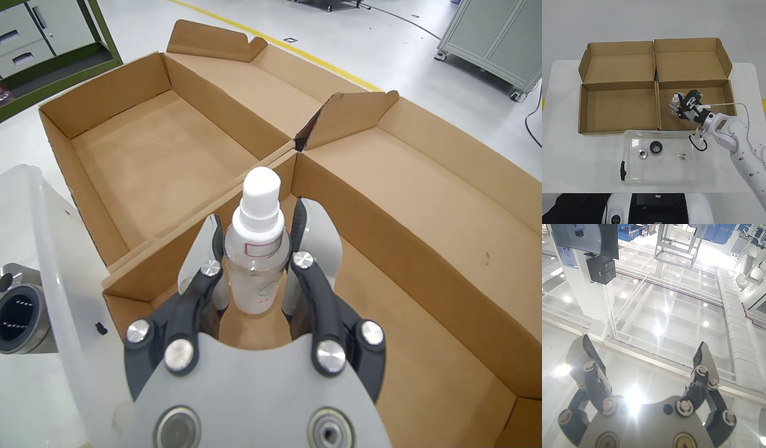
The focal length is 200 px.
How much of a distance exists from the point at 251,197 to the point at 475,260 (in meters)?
0.207

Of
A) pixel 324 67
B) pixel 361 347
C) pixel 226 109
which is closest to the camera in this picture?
pixel 361 347

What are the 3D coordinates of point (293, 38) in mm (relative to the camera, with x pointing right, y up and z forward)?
(301, 1754, 1967)

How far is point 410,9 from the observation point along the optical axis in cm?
252.3

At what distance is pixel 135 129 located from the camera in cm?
33.2

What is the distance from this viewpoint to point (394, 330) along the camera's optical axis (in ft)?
0.609

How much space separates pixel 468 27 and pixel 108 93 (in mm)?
2467

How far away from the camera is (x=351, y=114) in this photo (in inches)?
9.42

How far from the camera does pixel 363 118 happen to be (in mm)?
268

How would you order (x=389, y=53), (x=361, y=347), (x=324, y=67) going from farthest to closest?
(x=389, y=53), (x=324, y=67), (x=361, y=347)

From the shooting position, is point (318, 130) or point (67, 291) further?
point (318, 130)

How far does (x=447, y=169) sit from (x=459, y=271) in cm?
20.6

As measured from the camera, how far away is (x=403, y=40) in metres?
1.960

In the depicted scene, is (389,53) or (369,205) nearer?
(369,205)

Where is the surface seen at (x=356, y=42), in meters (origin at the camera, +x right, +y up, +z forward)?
(0.919, 1.694, 1.917)

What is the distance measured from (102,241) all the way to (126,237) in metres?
0.059

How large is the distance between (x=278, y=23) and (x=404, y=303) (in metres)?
2.990

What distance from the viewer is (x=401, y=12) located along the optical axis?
2433mm

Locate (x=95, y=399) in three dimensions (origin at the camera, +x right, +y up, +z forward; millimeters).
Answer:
(-86, -95, 92)

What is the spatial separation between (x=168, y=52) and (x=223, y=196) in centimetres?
33.0

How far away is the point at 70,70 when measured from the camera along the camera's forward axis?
83.0 centimetres

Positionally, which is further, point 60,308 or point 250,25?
point 250,25

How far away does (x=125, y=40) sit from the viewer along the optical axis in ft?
6.634
